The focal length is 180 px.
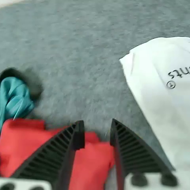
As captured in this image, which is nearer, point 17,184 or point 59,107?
point 17,184

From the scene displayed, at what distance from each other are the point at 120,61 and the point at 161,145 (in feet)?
0.422

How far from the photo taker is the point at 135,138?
0.108m

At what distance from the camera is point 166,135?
23.4cm

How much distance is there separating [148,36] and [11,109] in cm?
22.7

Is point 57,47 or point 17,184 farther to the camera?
point 57,47

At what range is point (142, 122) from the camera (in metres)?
0.250

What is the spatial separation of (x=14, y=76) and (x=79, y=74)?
106mm

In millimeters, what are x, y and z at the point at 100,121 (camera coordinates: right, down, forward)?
(8, 38, 257)

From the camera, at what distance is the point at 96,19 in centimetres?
28.4

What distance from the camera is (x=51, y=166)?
0.284ft

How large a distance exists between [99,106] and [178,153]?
11.6 centimetres

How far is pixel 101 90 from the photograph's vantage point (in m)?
0.264

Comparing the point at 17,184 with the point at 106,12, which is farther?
the point at 106,12

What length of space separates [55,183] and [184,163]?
0.631 ft

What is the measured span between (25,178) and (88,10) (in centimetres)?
27.6

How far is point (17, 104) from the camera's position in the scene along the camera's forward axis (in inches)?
10.34

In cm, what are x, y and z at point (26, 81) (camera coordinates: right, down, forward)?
(-10.8, -2.1, 28.1)

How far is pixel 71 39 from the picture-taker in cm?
28.2

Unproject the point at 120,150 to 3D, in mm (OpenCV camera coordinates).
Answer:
(14, 30, 98)

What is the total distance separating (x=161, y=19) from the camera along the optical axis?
26.5cm
